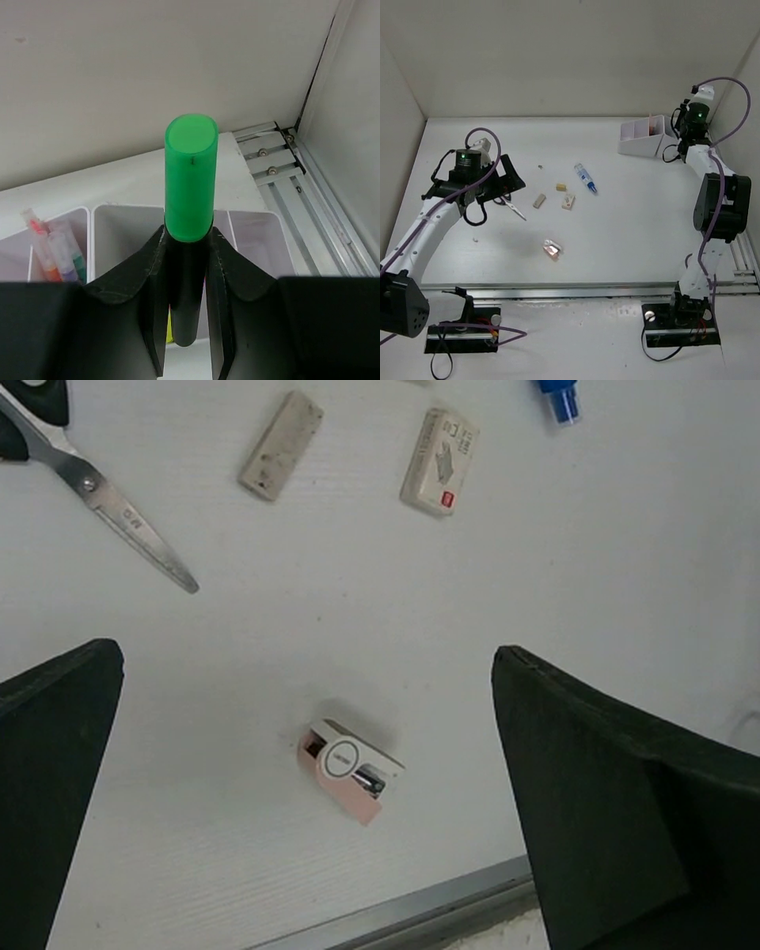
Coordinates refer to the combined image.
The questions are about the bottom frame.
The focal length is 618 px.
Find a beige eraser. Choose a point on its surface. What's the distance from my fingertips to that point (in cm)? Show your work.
Where the fingertips would meet: at (303, 654), depth: about 14.9 cm
Beige eraser: at (281, 445), depth: about 30.4 cm
Ahead = object depth - fingertip depth = 30.4 - 14.9 = 15.5 cm
Right of the fingertips: about -1.7 cm
Down from the fingertips: about -8.6 cm
Straight-line distance = sqrt(ahead^2 + right^2 + down^2) = sqrt(15.5^2 + (-1.7)^2 + (-8.6)^2) = 17.8 cm
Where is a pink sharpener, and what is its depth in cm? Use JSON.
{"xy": [350, 769], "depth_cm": 33.6}
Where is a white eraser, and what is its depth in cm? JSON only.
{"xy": [441, 461], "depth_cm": 34.5}
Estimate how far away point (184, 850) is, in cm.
32.5
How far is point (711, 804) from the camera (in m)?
0.06
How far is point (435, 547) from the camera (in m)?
0.37
